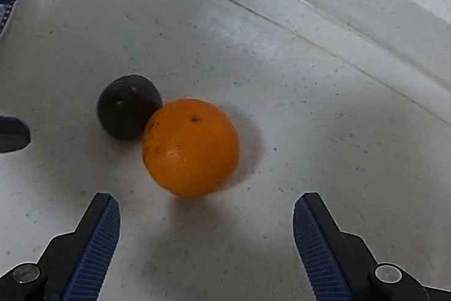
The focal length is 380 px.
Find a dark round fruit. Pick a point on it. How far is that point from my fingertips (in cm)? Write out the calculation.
Where the fingertips would meet: pixel (209, 203), depth ≈ 12.9 cm
Dark round fruit: pixel (125, 107), depth ≈ 16.0 cm
Ahead = object depth - fingertip depth = 16.0 - 12.9 = 3.1 cm
Right of the fingertips ≈ -3.6 cm
Down from the fingertips ≈ -3.3 cm
Total distance = √(ahead² + right² + down²) = √(3.1² + (-3.6)² + (-3.3)²) = 5.8 cm
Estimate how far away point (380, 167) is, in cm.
18.4
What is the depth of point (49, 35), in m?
0.20
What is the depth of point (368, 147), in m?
0.19
